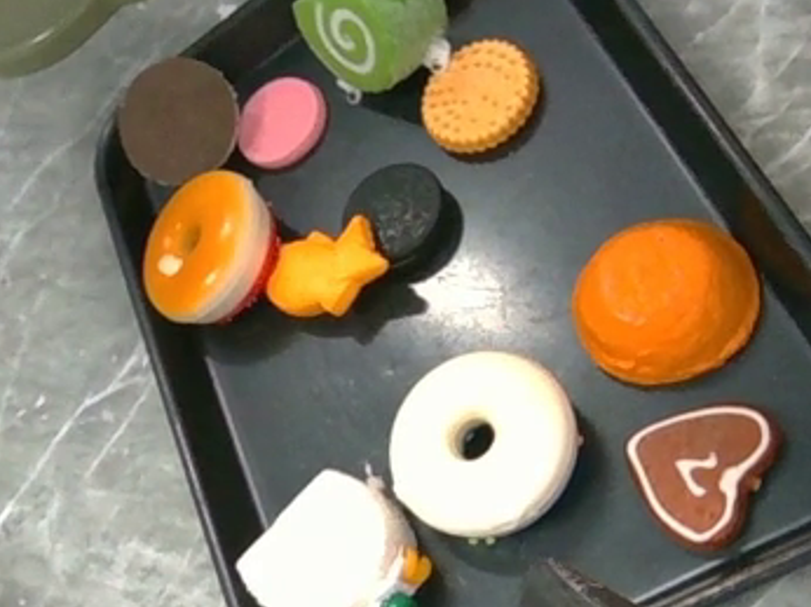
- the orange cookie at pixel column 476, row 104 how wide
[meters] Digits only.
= 0.048
